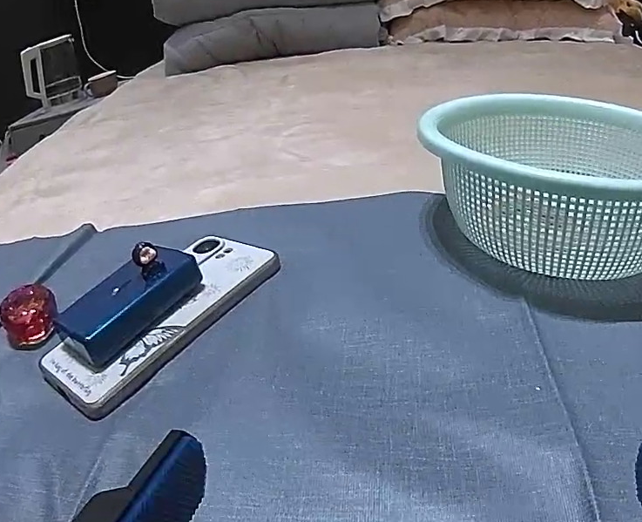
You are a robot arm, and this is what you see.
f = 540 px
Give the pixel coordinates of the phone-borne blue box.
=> <131, 305>
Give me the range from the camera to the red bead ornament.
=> It's roughly 330 mm from the lens.
